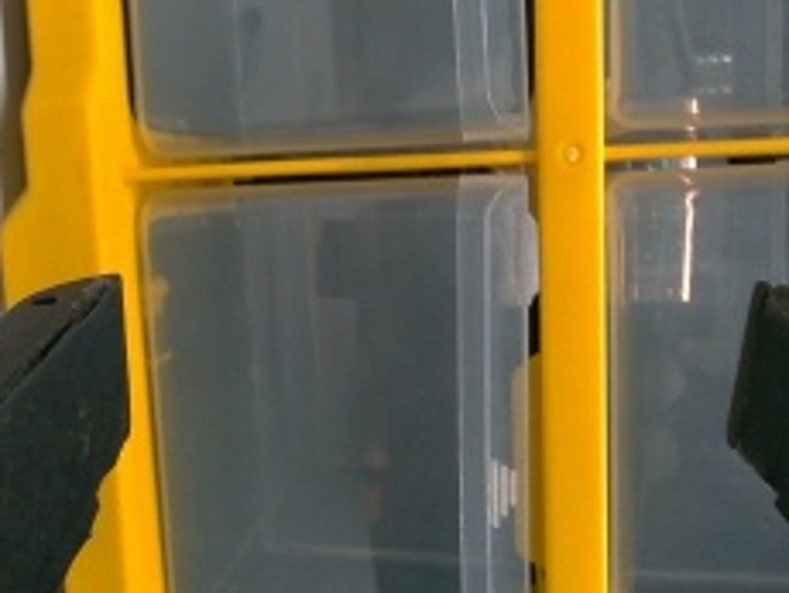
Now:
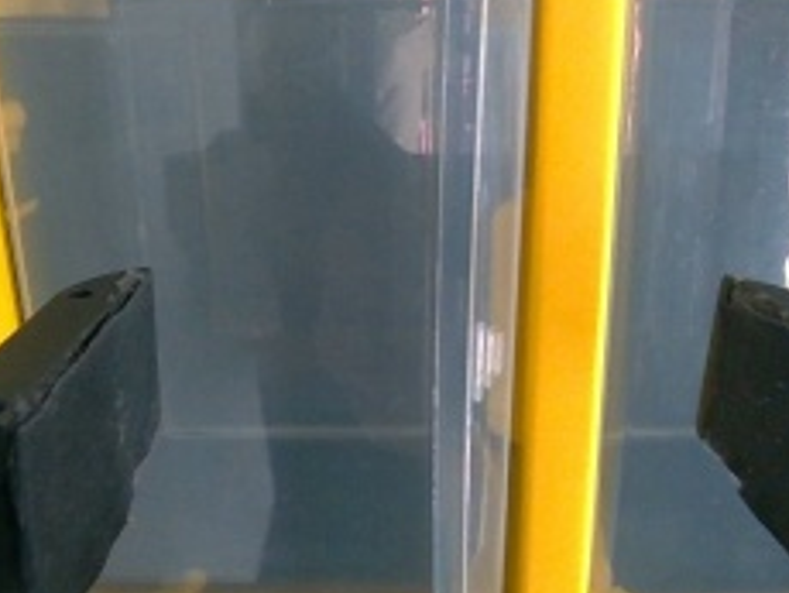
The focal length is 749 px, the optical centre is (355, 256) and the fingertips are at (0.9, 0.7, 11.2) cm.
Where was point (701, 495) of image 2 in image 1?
out of view
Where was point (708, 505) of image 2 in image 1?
out of view
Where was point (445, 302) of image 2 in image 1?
[466, 442]
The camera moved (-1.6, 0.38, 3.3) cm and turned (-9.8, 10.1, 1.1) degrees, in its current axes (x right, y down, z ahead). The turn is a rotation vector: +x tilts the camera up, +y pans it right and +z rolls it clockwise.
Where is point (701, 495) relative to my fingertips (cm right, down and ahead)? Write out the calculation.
Same point in image 1: out of view, so can't triangulate
Depth by eye ≈ 12.4 cm
Right of the camera = (x - centre x) * depth / focal length = (701 - 355) * 12.4 / 749 = 5.7 cm
Down from the camera = (y - centre y) * depth / focal length = (495 - 256) * 12.4 / 749 = 4.0 cm
Offset = (right, down, depth) - fingertips = (5.7, 4.0, 12.4) - (0.9, 0.7, 11.2) = (4.8, 3.3, 1.2) cm
Between the fingers? no
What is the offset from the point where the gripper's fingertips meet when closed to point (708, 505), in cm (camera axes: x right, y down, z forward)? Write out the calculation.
Same point in image 1: out of view, so can't triangulate
Depth by eye ≈ 12.6 cm
Right of the camera = (x - centre x) * depth / focal length = (708 - 355) * 12.6 / 749 = 5.9 cm
Down from the camera = (y - centre y) * depth / focal length = (505 - 256) * 12.6 / 749 = 4.2 cm
Offset = (right, down, depth) - fingertips = (5.9, 4.2, 12.6) - (0.9, 0.7, 11.2) = (5.0, 3.5, 1.4) cm
Between the fingers? no
